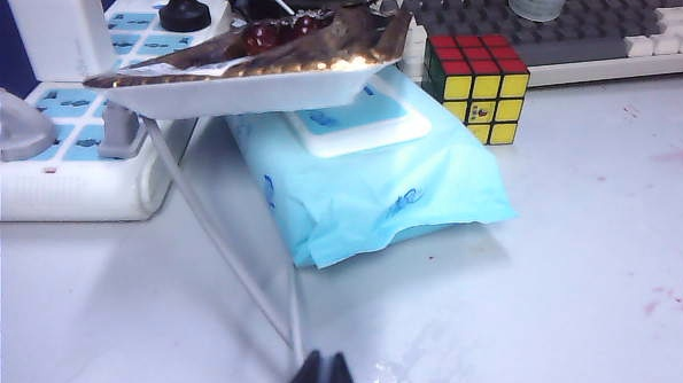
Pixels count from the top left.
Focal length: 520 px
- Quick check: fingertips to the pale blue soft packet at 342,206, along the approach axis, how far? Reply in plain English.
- 130 mm from the fingertips.
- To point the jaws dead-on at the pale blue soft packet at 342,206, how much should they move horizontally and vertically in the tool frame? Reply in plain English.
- You'd move 8 mm to the left and 60 mm down.
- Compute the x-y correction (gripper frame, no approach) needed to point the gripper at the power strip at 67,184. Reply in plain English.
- To line the gripper up with the power strip at 67,184 in its own frame, it should move 153 mm to the left and 69 mm down.
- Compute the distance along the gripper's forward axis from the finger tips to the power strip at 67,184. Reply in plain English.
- It's 163 mm.
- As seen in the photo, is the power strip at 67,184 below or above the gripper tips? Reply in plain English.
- The power strip at 67,184 appears above the gripper tips in the photo.
